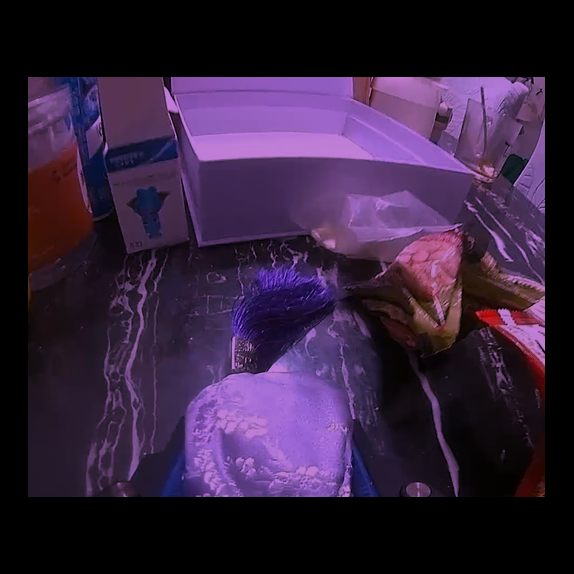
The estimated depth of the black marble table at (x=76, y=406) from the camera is 4.7in.
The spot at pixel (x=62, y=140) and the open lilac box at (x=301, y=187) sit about 5.6in from each other.
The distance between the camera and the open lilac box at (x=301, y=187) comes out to 8.0in.
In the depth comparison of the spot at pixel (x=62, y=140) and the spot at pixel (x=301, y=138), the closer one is the spot at pixel (x=62, y=140).
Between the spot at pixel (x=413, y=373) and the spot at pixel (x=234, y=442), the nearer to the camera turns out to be the spot at pixel (x=234, y=442).
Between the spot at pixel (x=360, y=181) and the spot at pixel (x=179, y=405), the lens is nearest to the spot at pixel (x=179, y=405).
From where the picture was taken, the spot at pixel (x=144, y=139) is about 6.1in away.
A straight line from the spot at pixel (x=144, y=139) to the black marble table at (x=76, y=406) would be 5.3in long.
